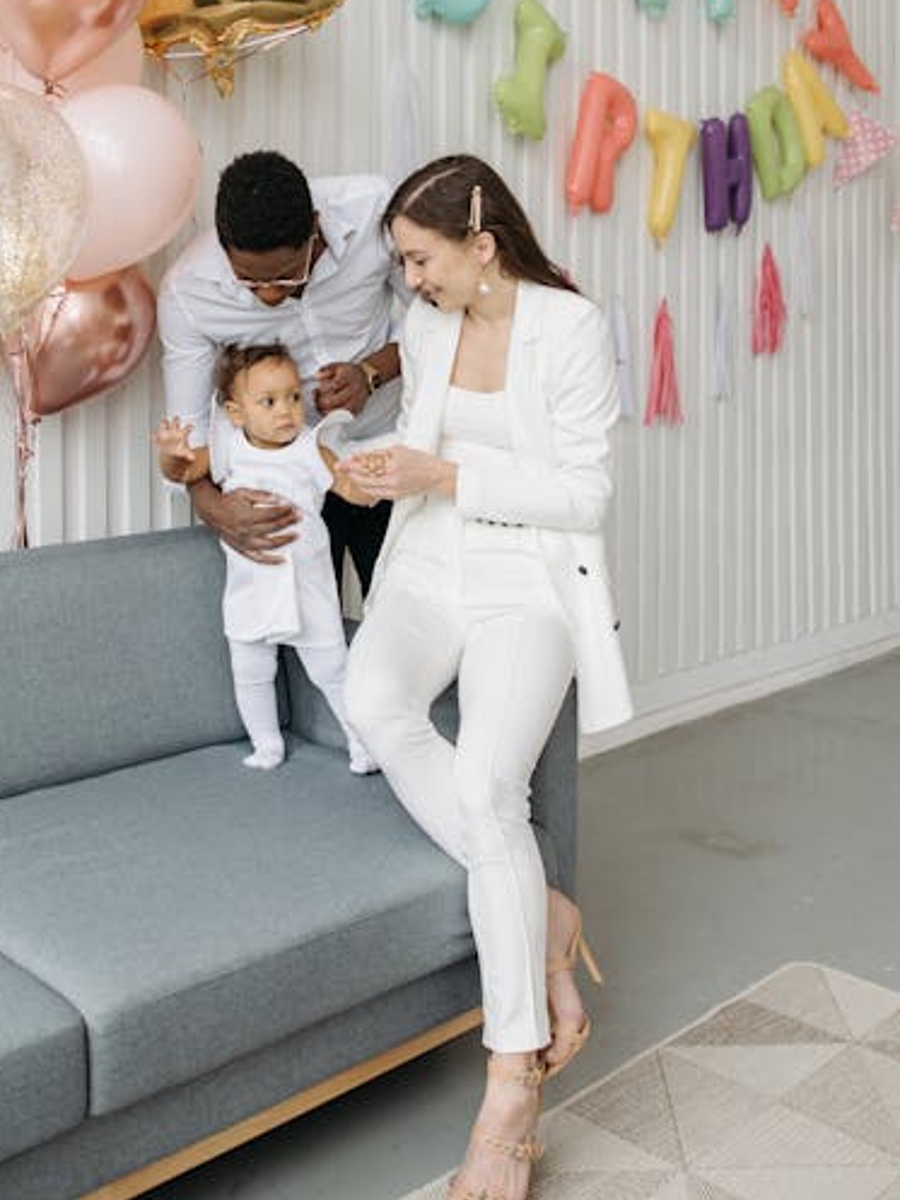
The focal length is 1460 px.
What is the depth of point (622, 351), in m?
4.08
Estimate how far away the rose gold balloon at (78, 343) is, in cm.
266.2
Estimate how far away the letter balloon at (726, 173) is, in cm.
435.2
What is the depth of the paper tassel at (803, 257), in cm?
475.8
